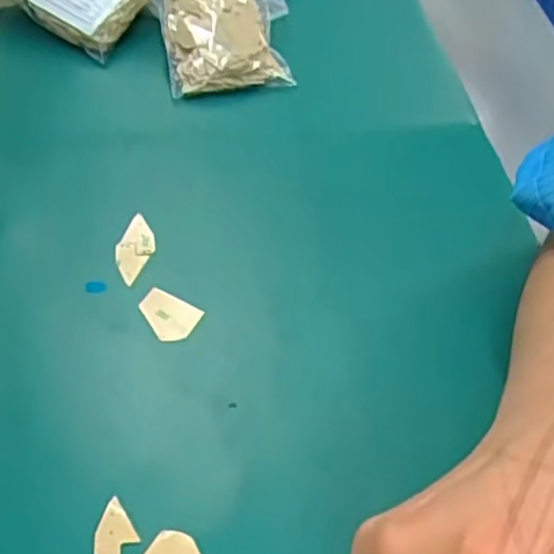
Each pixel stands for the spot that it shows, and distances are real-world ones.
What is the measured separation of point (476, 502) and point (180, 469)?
0.170 metres

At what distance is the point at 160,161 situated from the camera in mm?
415

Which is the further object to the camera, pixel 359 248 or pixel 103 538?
pixel 359 248

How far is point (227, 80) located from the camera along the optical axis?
45.2 centimetres

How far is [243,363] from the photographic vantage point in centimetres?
34.3

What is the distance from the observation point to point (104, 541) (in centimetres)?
28.3

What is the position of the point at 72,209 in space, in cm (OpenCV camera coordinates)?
(-11.2, -3.7, 39.9)

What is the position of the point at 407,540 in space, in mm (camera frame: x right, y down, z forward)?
(28, 57, 159)

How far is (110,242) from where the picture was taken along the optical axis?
0.382 meters

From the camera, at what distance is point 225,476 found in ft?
1.007

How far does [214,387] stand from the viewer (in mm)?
332

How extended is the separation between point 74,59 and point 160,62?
54 millimetres

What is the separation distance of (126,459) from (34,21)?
0.300 meters

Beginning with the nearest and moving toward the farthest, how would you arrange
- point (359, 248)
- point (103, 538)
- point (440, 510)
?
point (440, 510) < point (103, 538) < point (359, 248)

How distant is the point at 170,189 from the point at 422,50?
31.0 centimetres

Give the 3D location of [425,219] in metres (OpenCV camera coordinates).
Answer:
(0.083, -0.032, 0.409)

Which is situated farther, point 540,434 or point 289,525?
point 289,525

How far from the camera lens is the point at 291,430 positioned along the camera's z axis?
0.329 metres

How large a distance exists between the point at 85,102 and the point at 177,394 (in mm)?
213

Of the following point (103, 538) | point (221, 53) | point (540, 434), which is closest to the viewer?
point (540, 434)

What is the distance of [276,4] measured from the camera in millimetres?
497

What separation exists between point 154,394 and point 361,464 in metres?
0.098

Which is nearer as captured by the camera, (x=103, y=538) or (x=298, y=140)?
(x=103, y=538)
